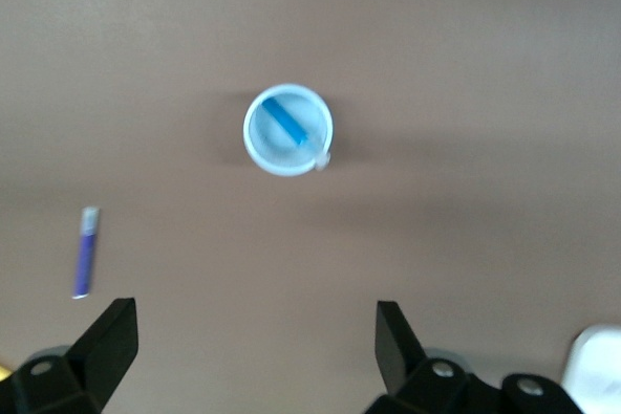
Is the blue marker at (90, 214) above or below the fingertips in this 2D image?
above

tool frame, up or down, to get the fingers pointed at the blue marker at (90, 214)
down

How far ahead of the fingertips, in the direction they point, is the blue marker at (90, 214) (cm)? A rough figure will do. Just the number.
37

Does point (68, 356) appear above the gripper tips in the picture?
no

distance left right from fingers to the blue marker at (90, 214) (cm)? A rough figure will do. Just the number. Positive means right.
-24

